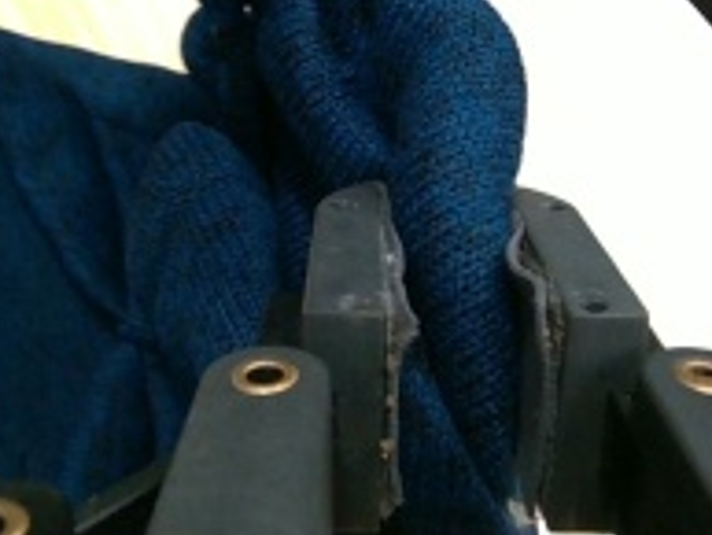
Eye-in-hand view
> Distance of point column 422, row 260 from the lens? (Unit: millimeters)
About 88 mm
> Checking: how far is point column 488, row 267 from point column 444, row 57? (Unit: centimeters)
About 2.9 cm
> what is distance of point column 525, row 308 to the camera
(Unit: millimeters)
About 82 mm
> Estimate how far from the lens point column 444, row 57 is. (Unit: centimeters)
About 9.9 cm
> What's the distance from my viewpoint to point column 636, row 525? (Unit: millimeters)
About 74 mm
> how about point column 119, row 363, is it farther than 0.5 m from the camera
No
